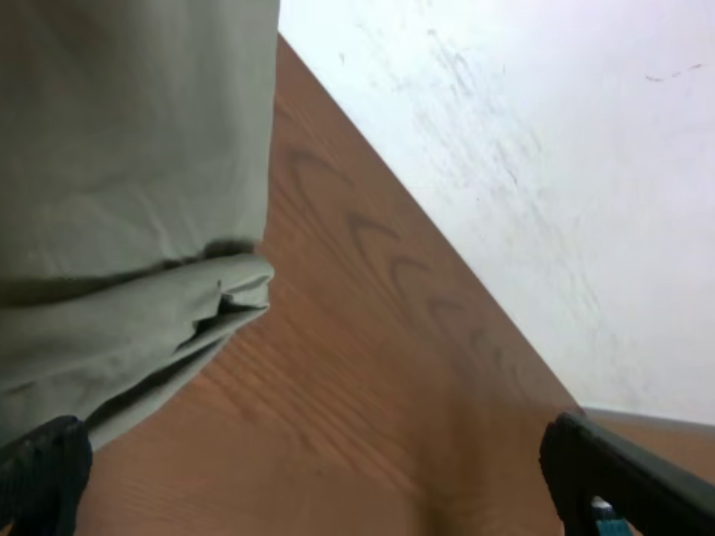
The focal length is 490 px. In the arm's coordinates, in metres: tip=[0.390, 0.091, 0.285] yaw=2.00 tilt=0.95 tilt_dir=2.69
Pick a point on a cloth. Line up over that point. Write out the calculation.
Cloth: at (54, 121)
Where the gripper would land: (53, 372)
Offset right in the image ≈ -0.003 m
Offset up in the image ≈ 0.107 m
Image right, in the arm's axes = (cos(yaw), sin(yaw)) = (cos(2.00), sin(2.00)) = (-0.416, 0.909)
Image up, in the arm's axes = (-sin(yaw), cos(yaw)) = (-0.909, -0.416)
Move = offset right × image right + offset up × image up = -0.003 × (-0.416, 0.909) + 0.107 × (-0.909, -0.416) = (-0.096, -0.047) m
New position = tip + move = (0.390, 0.091) + (-0.096, -0.047) = (0.294, 0.044) m
Length of the move = √((-0.096)² + (-0.047)²) = 0.107 m
Lined up already (within 0.02 m)? 0.107 ≥ 0.02, so no
